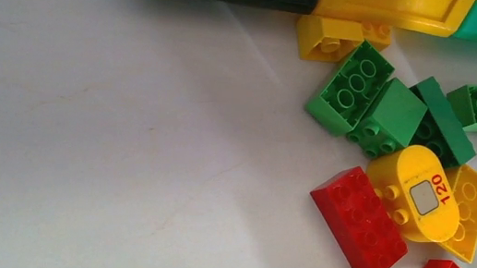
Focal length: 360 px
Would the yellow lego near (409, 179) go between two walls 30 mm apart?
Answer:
No.
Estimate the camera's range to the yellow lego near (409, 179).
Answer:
~226 mm.
